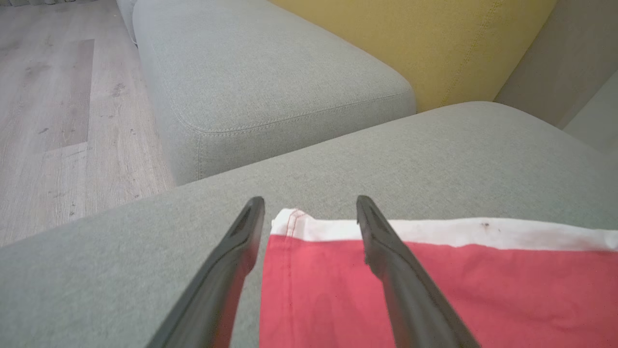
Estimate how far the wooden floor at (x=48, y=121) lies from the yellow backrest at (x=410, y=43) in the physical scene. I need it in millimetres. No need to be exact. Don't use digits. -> One thousand two hundred ninety-nine millimetres
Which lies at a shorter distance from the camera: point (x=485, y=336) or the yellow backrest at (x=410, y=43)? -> Point (x=485, y=336)
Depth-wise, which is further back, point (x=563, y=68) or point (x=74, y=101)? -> Point (x=74, y=101)
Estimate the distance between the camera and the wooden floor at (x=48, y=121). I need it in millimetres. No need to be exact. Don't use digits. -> Eight hundred fifty-two millimetres
